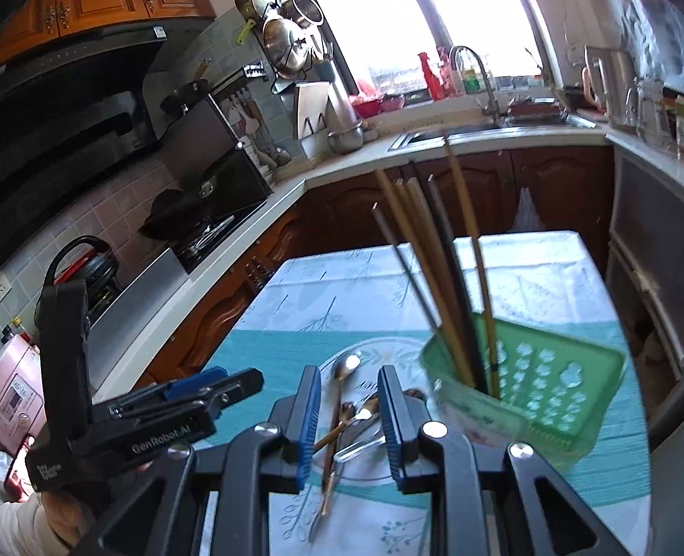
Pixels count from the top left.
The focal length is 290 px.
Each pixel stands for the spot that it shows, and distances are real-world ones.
Going straight from the spot at column 141, row 127 to the spot at column 405, row 83 covers 128.4 centimeters.
Going straight from the spot at column 414, row 429 to the spot at column 573, row 362 covers 14.8 centimeters.
Going straight from the spot at column 499, row 267 to the spot at column 472, row 413 covers 34.5 centimeters.
The spot at column 141, row 127 is farther from the camera than the spot at column 340, row 351 by 47.7 centimeters.
